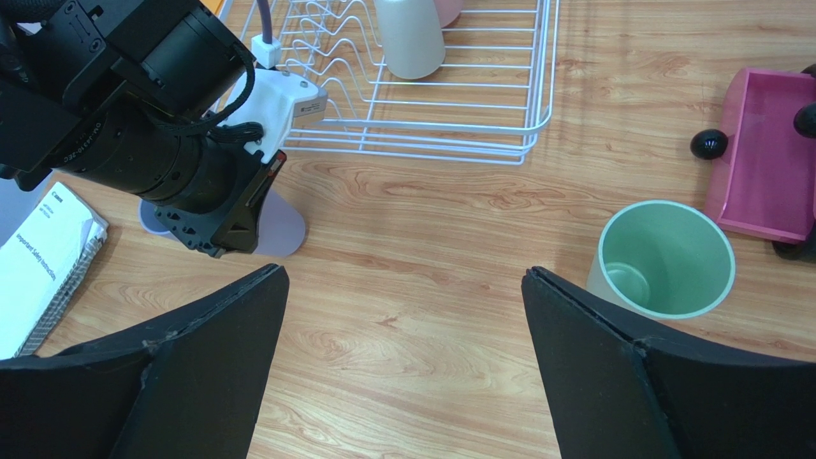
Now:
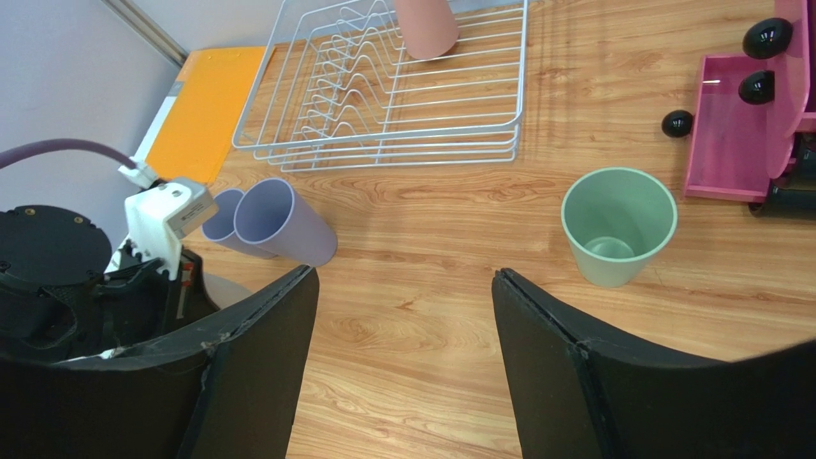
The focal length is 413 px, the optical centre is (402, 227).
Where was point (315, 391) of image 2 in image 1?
[278, 415]
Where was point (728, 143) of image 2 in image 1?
[758, 172]
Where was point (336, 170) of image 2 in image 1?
[309, 151]
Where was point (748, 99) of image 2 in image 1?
[803, 130]
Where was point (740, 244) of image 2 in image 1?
[760, 284]
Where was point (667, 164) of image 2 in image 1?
[688, 187]
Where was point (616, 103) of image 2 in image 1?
[636, 109]
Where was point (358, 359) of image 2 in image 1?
[330, 381]
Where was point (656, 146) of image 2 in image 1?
[677, 165]
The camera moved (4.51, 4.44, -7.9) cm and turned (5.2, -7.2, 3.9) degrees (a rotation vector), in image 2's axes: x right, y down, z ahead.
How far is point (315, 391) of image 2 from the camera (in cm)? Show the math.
In image 1: (278, 415)
Lens distortion: small
Corrected for the turn = (278, 415) rotated by (-5.2, 7.2, -3.9) degrees = (343, 463)
Disparity in y = 463 - 391 = 72 px
Pixels from centre = 463 - 227 = 236 px
Depth = (focal length * move down - pixels from centre * move ahead) / disparity = (413 * 4.44 - 236 * (-7.9)) / 72 = (1833.72 - (-1864.4)) / 72 = 3698.12 / 72 = 51.4 cm
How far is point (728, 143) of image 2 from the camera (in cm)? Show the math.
In image 1: (758, 172)
Lens distortion: small
Corrected for the turn = (758, 172) rotated by (-5.2, 7.2, -3.9) degrees = (851, 176)
Disparity in x = 851 - 728 = 123 px
Pixels from centre = 851 - 402 = 449 px
Depth = (focal length * move right - pixels from centre * move ahead) / disparity = (413 * 4.51 - 449 * (-7.9)) / 123 = (1862.63 - (-3547.1)) / 123 = 5409.73 / 123 = 44.0 cm
